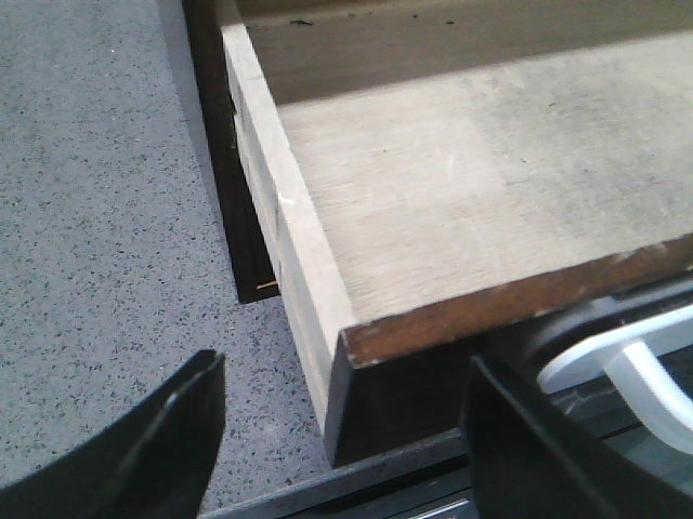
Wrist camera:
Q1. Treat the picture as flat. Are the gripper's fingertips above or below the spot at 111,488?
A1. Above.

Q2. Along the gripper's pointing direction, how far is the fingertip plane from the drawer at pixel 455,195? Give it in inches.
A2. ~5.2 inches.

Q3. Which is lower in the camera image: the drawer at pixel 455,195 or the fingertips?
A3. The fingertips.

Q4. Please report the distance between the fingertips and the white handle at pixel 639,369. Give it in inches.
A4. ~3.0 inches.

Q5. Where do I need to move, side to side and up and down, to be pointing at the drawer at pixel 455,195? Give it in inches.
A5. 2.0 inches right, then 0.3 inches up.

